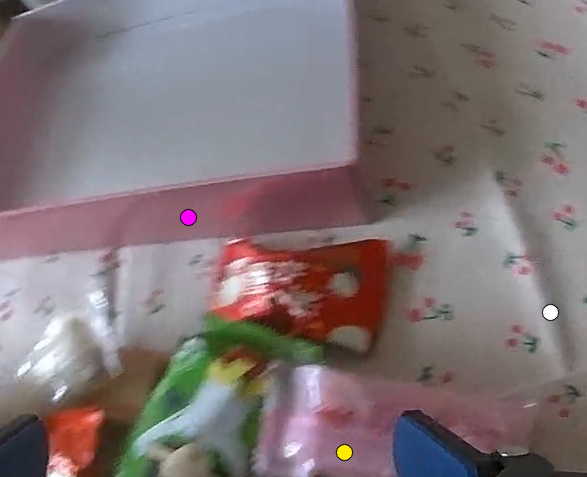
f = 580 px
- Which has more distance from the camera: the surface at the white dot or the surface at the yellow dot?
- The surface at the white dot.
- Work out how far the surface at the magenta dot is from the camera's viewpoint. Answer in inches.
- 11 inches.
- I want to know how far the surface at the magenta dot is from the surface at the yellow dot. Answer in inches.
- 5 inches.
